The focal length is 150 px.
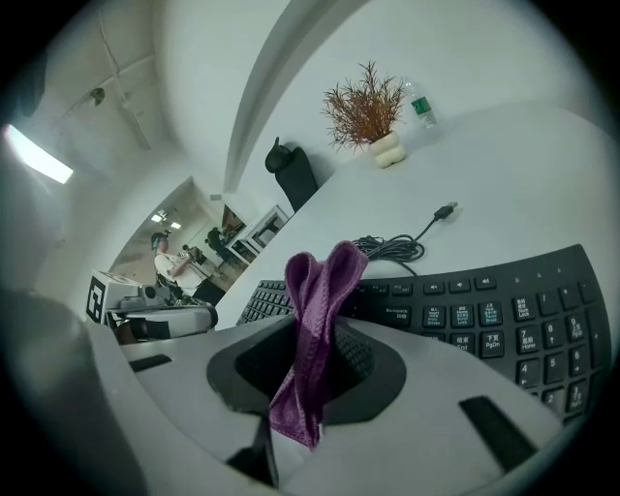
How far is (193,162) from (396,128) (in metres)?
2.919

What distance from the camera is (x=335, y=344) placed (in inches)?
3.20

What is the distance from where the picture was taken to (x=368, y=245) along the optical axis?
176 mm

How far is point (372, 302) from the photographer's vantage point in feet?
0.384

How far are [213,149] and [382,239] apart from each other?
6.146ft

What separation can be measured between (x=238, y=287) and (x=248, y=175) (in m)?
1.552

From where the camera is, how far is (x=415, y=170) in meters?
0.251

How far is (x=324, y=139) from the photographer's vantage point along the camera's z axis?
749mm

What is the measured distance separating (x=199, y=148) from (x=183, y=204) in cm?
307.7

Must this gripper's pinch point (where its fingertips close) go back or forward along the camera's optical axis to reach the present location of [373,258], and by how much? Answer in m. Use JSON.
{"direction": "forward", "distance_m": 0.063}

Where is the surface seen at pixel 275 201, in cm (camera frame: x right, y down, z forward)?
(-41.6, -48.4, 161.9)

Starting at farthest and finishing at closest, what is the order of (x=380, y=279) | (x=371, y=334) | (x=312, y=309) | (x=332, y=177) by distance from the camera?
(x=332, y=177), (x=380, y=279), (x=312, y=309), (x=371, y=334)

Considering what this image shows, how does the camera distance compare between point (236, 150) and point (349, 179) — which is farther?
point (236, 150)

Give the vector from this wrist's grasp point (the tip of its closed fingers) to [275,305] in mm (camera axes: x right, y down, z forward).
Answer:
(-48, 42, 104)

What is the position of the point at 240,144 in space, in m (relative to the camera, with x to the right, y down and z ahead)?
(-0.669, -0.926, 1.151)

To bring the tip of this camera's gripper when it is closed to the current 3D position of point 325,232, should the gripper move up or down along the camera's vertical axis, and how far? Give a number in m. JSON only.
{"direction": "up", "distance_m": 0.075}

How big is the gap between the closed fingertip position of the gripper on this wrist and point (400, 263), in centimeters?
11.0

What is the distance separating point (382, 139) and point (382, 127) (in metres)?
0.030

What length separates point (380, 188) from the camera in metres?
0.298

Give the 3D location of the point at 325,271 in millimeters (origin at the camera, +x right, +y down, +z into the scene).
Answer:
(9, 19, 98)

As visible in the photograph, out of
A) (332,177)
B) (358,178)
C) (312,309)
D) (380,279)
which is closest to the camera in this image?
(312,309)

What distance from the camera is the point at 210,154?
1.368 metres

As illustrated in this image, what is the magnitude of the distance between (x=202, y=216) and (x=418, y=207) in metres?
5.098

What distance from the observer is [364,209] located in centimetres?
27.7

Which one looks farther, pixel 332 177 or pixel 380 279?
pixel 332 177

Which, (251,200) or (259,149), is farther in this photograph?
(251,200)

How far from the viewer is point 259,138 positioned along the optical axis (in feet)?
3.317
